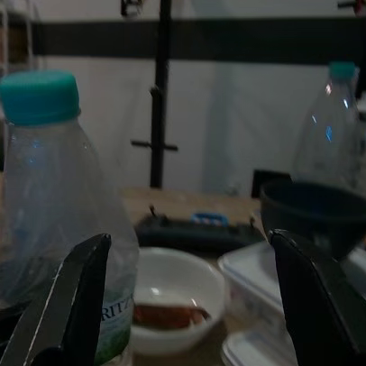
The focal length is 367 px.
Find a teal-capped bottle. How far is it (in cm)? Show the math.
Position in the image: (63, 237)
Edge pixels: (0, 217), (128, 218)
Size in the image = sqrt((128 - 0)^2 + (218 - 217)^2) = 128 px
Real size: about 6.0 cm
Distance = focal length * real size / size in the image = 367 * 6.0 / 128 = 17.2 cm
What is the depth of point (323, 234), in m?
0.284
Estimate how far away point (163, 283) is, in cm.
44.4
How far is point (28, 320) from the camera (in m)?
0.073
